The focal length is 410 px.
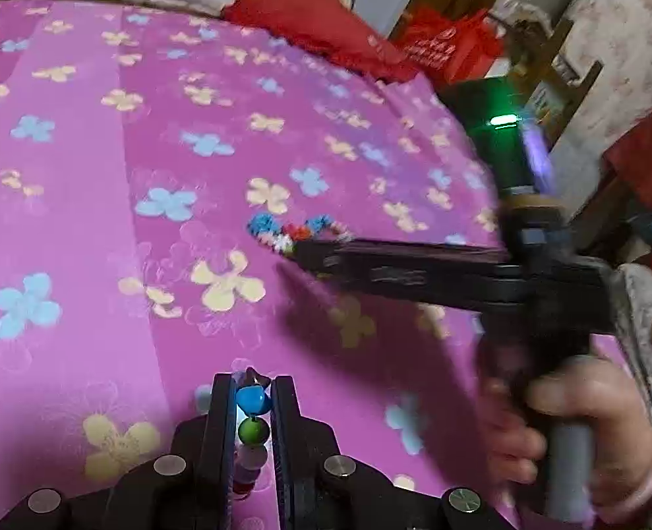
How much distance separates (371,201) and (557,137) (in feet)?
4.633

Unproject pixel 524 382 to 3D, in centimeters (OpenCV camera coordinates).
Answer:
(9.5, 5.2, 16.9)

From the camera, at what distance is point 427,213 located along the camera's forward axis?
17.36 inches

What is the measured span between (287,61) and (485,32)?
94.9 centimetres

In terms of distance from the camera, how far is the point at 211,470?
0.074 meters

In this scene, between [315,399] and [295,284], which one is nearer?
[315,399]

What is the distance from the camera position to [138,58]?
38.7 centimetres

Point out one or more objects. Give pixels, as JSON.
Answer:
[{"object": "beaded string", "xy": [254, 412]}]

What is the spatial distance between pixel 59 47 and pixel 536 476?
1.854 ft

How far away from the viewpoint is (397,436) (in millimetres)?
226

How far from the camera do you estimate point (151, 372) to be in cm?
17.7

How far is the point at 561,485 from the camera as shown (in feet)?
0.511

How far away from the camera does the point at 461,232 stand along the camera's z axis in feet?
1.508

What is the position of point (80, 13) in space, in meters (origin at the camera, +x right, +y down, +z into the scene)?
(-0.332, -0.381, 0.430)

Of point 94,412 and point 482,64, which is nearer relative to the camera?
point 94,412

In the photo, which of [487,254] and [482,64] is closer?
[487,254]

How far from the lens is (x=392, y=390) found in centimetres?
24.8
